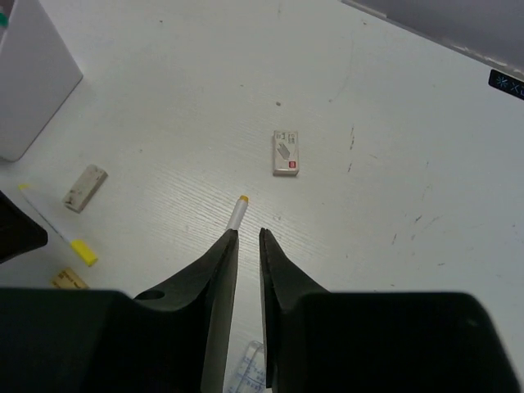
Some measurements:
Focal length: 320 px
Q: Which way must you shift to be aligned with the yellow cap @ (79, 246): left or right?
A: left
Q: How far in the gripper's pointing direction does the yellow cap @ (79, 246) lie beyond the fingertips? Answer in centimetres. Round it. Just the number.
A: 10
